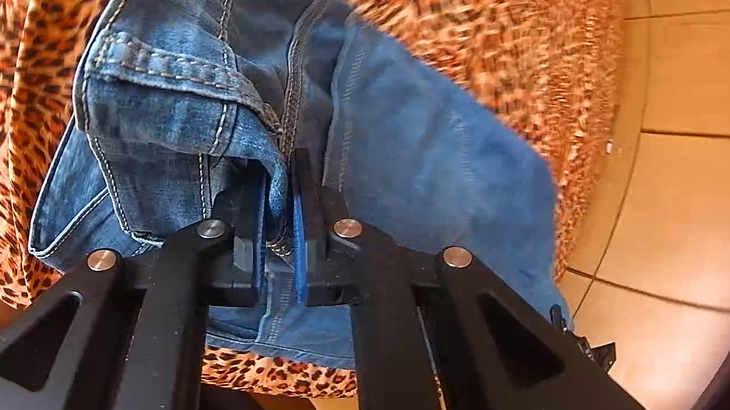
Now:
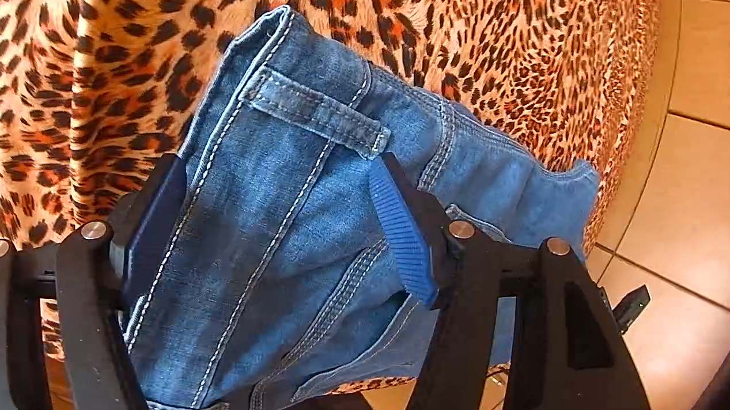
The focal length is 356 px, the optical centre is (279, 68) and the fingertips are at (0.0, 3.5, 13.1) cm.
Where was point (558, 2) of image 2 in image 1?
[458, 1]
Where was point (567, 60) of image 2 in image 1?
[478, 57]
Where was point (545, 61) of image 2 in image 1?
[446, 53]
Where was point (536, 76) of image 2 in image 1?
[433, 65]
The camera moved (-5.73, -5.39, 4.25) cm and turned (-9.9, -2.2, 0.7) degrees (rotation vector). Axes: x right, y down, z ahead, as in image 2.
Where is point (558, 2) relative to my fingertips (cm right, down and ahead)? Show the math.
Same point in image 1: (458, 1)
Lens distortion: too large to triangulate
Depth by eye ≈ 21.3 cm
Right of the camera ≈ 22.1 cm
Down from the camera ≈ -5.2 cm
From the fingertips = (right, down, depth) - fingertips = (22.1, -5.2, 21.3) - (0.0, 3.5, 13.1) = (22.1, -8.7, 8.2) cm
If I closed now, would that point be between the fingertips? no
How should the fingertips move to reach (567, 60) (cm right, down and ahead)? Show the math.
Same point in image 1: (478, 57)
Lens distortion: noticeable, but triangulation still works here
Corrected for the turn = (478, 57) rotated by (9.9, 2.2, -0.7) degrees = (500, -9)
Parallax in y = -9 - 60 = -69 px
Pixels from centre = -9 - 68 = -77 px
Depth = (focal length × move down - pixels from centre × move ahead) / parallax = (356 × (-5.39) - (-77) × 4.25) / (-69) = (-1918.84 - (-327.25)) / (-69) = -1591.59 / (-69) = 23.1 cm
Right of the camera ≈ 24.8 cm
Down from the camera ≈ -0.6 cm
From the fingertips = (right, down, depth) - fingertips = (24.8, -0.6, 23.1) - (0.0, 3.5, 13.1) = (24.8, -4.1, 10.0) cm
If I closed now, would that point be between the fingertips? no
